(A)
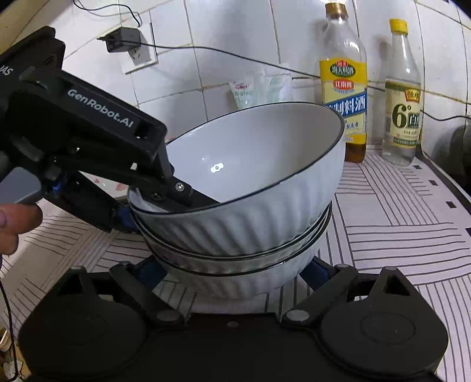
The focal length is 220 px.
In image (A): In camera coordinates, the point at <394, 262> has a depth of 15 cm.
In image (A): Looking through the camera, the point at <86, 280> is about 7 cm away.
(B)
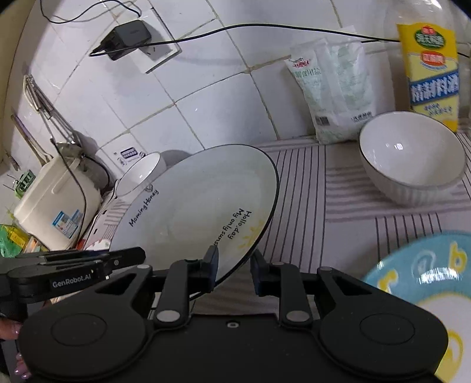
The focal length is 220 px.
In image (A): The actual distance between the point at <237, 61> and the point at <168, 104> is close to 16 cm.
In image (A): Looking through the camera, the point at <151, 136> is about 8 cm away.
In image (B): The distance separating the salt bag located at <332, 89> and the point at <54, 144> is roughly 61 cm.
